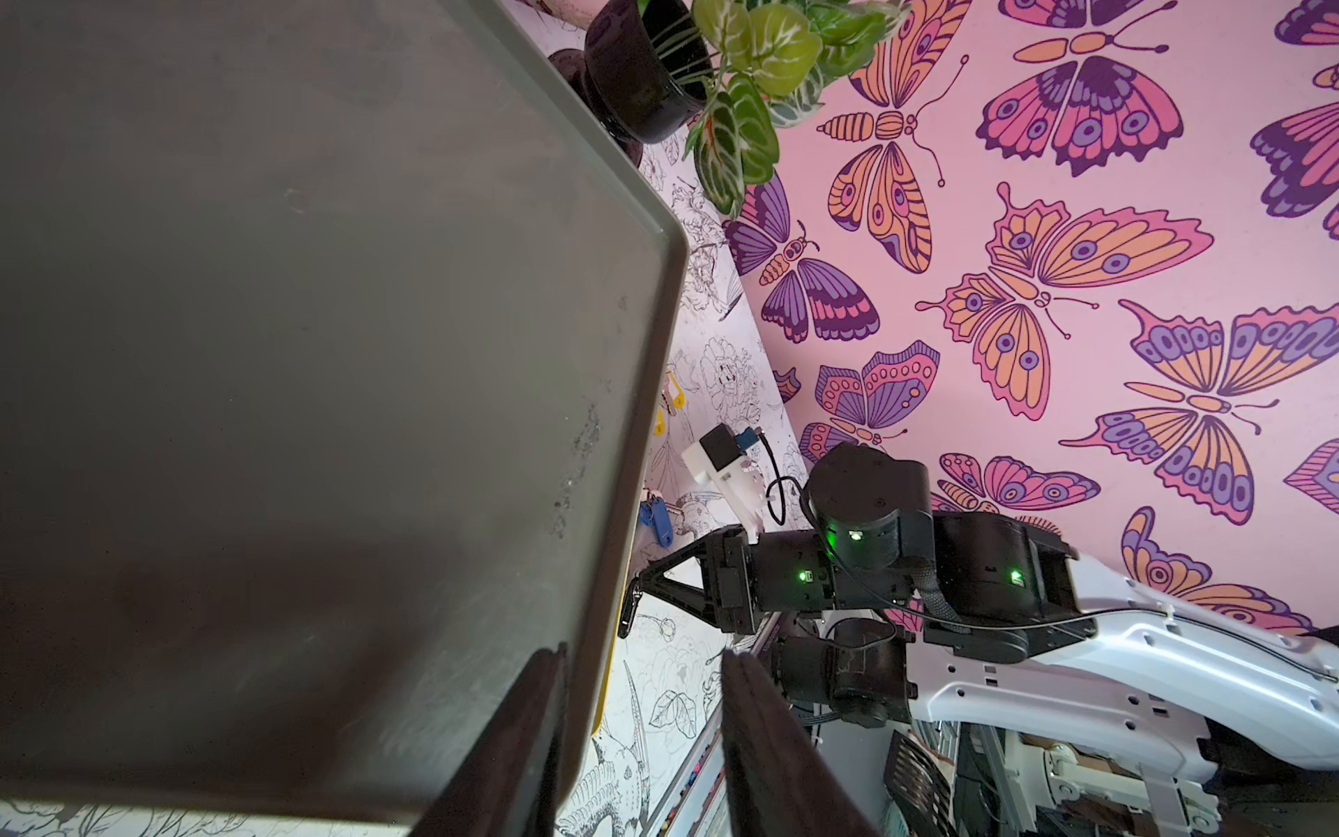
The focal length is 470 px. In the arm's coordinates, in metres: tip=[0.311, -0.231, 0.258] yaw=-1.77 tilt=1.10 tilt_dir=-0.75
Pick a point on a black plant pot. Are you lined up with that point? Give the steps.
Black plant pot: at (616, 74)
Where the gripper would land if lowered vertically: (538, 664)
Offset right in the picture ≈ 0.065 m
Offset up in the picture ≈ 0.341 m
Picture right, in the arm's axes = (cos(yaw), sin(yaw)) = (cos(-1.77), sin(-1.77)) = (-0.198, -0.980)
Picture up, in the arm's axes = (-sin(yaw), cos(yaw)) = (0.980, -0.198)
Move = offset right × picture right + offset up × picture up = 0.065 × (-0.198, -0.980) + 0.341 × (0.980, -0.198) = (0.321, -0.131) m
New position = tip + move = (0.311, -0.231) + (0.321, -0.131) = (0.632, -0.362) m
Distance to move = √(0.321² + (-0.131)²) = 0.347 m
Lined up (within 0.02 m)? 0.347 ≥ 0.02, so no
